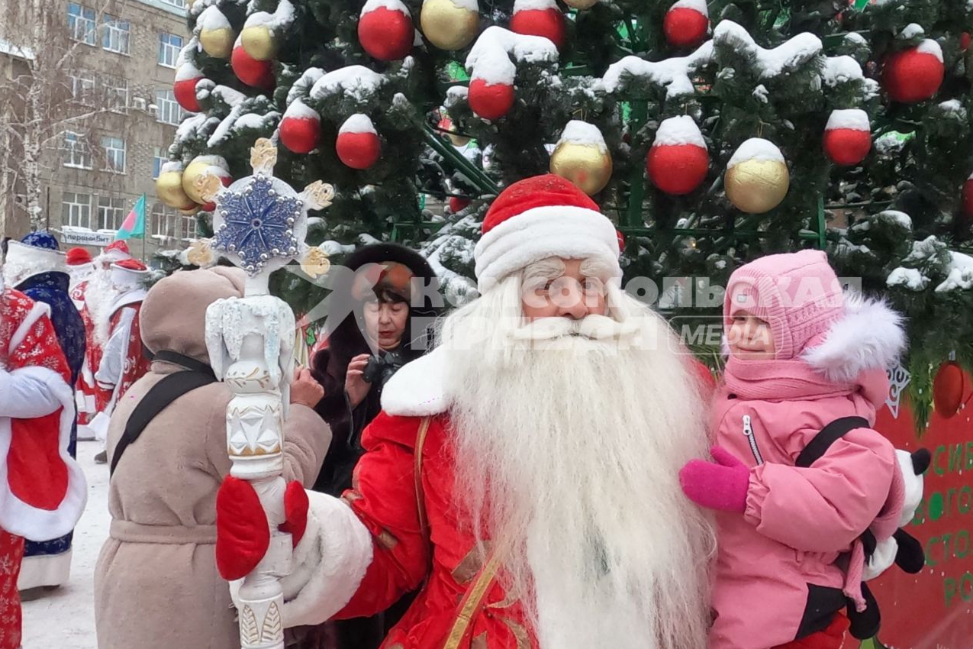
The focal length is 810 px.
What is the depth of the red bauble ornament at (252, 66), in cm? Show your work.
Endpoints: (230, 57), (274, 82)
Actual size ≈ 21.9 cm
Size in the image = √((274 - 230)² + (82 - 57)²) = 51 px
Depth = focal length × actual size / size in the image = 810 × 21.9 / 51 = 347.8 cm
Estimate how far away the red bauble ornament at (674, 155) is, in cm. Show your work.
Endpoints: (677, 115), (677, 195)
Actual size ≈ 27.8 cm
Size in the image = 195 - 115 = 80 px
Depth = focal length × actual size / size in the image = 810 × 27.8 / 80 = 281.5 cm
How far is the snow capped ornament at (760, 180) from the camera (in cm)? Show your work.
Endpoints: (756, 137), (756, 213)
Actual size ≈ 25.8 cm
Size in the image = 213 - 137 = 76 px
Depth = focal length × actual size / size in the image = 810 × 25.8 / 76 = 275.0 cm
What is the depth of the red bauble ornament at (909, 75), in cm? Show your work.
Endpoints: (922, 40), (922, 101)
Actual size ≈ 21.9 cm
Size in the image = 101 - 40 = 61 px
Depth = focal length × actual size / size in the image = 810 × 21.9 / 61 = 290.8 cm
